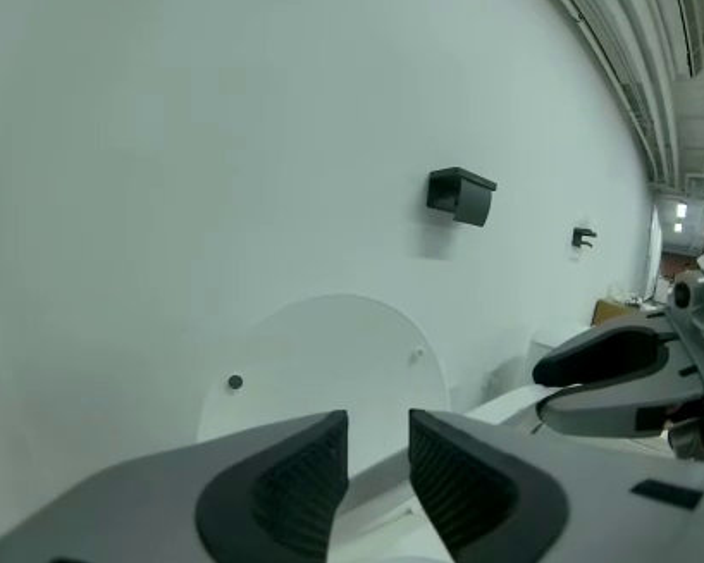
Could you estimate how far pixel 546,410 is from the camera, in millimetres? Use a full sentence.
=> Along the camera's viewing axis, pixel 546,410 is 122 mm out.
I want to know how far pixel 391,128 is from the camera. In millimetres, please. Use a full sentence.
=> From where the picture was taken, pixel 391,128 is about 591 mm away.
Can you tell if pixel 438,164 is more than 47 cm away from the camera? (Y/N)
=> Y
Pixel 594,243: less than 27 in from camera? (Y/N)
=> N
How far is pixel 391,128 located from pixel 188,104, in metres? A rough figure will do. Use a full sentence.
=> A string stretched from pixel 391,128 to pixel 188,104 would measure 0.45 m.
